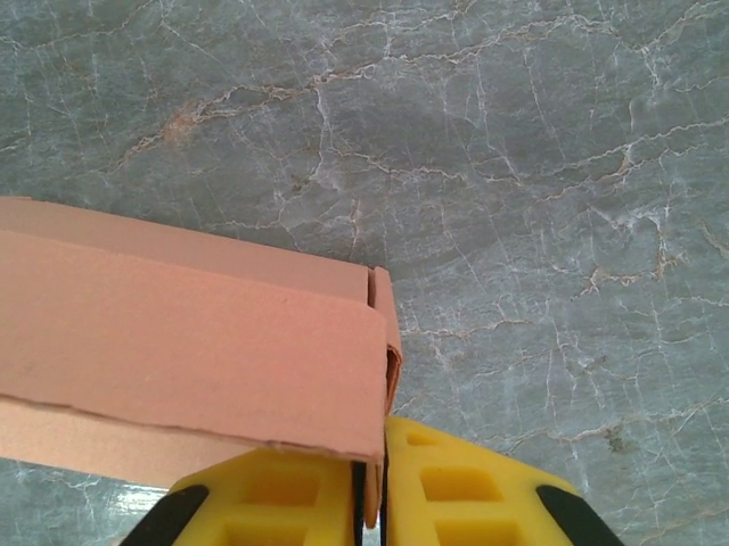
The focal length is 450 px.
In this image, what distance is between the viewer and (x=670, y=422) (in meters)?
0.199

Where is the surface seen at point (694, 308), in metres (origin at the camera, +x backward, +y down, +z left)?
(-0.199, 0.018, -0.146)

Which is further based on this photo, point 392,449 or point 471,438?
point 471,438

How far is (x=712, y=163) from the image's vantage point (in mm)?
198

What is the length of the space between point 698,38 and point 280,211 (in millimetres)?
201

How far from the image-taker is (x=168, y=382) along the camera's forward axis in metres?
0.079

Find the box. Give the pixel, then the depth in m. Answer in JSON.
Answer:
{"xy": [195, 342], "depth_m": 0.089}

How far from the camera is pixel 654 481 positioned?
7.83 inches

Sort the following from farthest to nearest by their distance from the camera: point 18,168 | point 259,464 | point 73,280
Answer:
point 18,168, point 73,280, point 259,464

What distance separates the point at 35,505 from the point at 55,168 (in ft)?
0.479

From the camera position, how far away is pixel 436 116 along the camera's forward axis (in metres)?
0.194

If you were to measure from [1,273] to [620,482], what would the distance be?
9.36 inches

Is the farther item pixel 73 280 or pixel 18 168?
pixel 18 168

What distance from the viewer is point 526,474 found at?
0.066 metres

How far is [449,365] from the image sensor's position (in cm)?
19.6

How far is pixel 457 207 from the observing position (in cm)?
19.5

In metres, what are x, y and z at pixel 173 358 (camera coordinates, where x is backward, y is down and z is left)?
(-0.084, 0.017, 0.037)

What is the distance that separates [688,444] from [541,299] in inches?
3.72
